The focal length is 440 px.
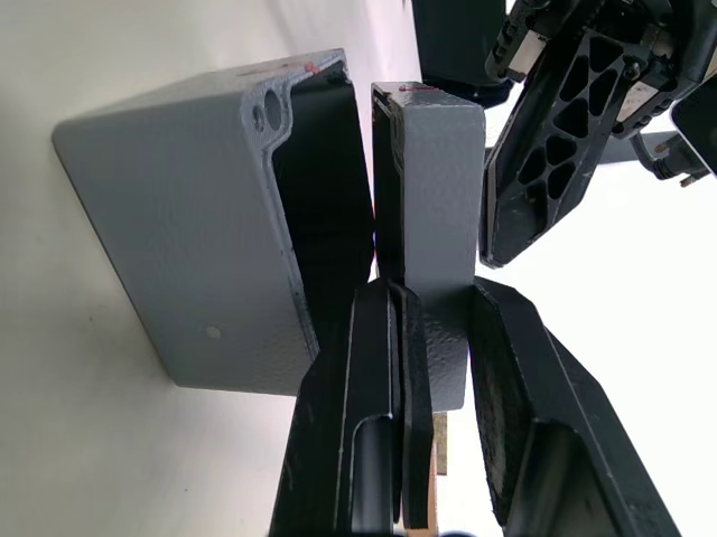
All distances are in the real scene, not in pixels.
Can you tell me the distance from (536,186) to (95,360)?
111mm

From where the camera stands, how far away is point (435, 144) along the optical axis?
7.9 cm

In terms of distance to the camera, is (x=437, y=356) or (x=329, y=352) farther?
(x=437, y=356)

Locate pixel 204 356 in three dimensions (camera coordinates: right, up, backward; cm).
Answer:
(-3.6, -2.1, -10.1)

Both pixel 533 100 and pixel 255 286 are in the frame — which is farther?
pixel 533 100

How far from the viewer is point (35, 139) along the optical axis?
0.247ft

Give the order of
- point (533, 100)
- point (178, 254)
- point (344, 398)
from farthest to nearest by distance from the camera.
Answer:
point (533, 100) > point (178, 254) > point (344, 398)

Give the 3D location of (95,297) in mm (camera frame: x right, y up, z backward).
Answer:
(-53, -6, -87)

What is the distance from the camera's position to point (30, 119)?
7.4 cm

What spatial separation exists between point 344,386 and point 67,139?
0.218 feet

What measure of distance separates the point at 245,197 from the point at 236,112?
0.015 m

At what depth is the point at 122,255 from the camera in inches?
3.52

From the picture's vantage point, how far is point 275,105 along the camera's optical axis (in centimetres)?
8.4

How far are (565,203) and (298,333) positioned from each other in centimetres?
7.9

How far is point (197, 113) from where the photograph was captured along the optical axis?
73mm

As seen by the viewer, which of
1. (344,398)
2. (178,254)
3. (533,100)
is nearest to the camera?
(344,398)

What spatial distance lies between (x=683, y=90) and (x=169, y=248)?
5.66 inches

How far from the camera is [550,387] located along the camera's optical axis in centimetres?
6.1

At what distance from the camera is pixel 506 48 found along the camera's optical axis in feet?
0.446

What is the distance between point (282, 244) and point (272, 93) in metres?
0.028

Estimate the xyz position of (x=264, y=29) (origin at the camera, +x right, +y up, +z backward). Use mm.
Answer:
(-36, 91, -167)

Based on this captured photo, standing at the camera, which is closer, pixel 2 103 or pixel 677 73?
pixel 2 103

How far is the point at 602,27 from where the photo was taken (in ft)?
0.386
